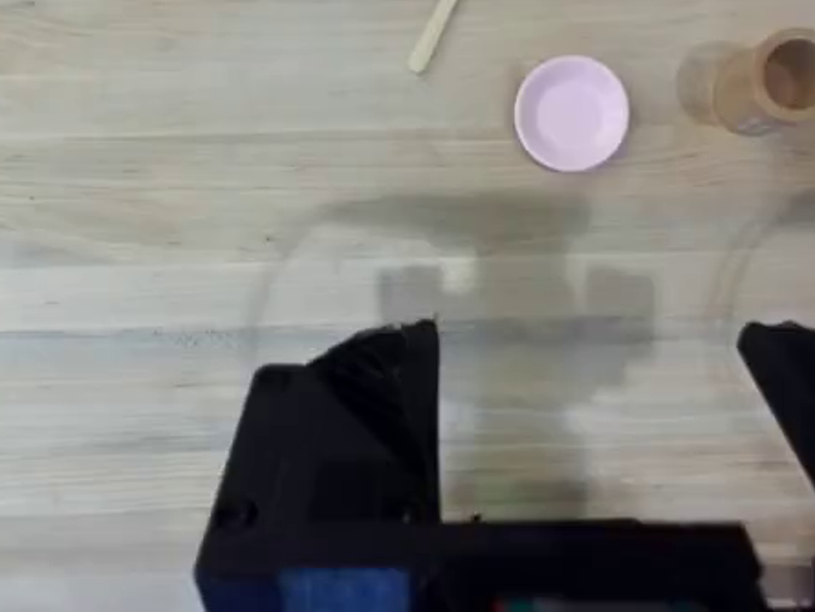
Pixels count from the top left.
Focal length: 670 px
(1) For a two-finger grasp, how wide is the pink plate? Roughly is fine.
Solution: 3 in
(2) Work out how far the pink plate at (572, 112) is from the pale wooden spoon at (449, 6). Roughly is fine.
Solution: 4 in
